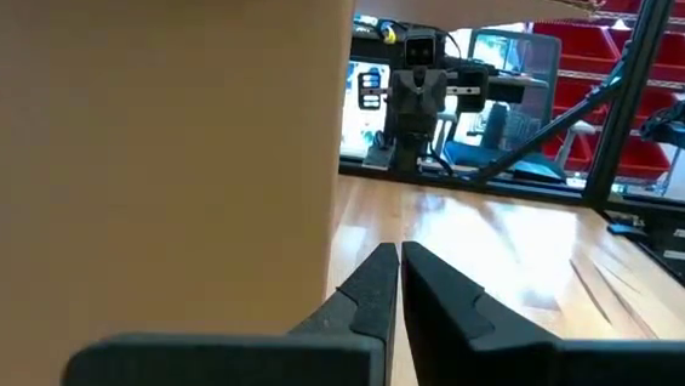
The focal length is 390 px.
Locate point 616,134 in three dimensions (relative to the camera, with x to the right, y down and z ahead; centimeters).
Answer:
(44.7, -9.6, 61.2)

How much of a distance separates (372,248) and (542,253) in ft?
0.67

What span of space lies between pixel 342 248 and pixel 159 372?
400mm

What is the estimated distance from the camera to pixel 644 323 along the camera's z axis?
1.130 ft

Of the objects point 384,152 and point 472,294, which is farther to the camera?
point 384,152

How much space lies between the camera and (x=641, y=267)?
441mm

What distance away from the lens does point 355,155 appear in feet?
2.34

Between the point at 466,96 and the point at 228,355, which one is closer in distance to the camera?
the point at 228,355

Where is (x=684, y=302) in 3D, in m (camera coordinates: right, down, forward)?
(0.349, 0.112, 0.378)

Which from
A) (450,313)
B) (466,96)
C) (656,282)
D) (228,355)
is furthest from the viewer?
(466,96)

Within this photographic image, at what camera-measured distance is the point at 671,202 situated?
64.2cm

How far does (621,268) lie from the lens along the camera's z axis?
0.43 m

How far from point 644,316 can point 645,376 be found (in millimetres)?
425

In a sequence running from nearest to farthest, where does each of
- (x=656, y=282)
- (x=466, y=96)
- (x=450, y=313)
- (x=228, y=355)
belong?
(x=228, y=355) → (x=450, y=313) → (x=656, y=282) → (x=466, y=96)

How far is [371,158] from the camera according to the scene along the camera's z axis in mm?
698

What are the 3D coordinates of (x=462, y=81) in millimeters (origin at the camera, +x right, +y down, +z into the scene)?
(173, -160, 557)

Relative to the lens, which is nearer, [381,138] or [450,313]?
[450,313]

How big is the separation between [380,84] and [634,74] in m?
0.40

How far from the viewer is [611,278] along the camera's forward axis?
0.41 m

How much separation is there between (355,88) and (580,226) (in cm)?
38.8

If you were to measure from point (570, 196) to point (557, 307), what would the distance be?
13.77 inches

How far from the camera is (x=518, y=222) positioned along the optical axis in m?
0.53

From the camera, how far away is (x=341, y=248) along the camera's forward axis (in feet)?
1.42
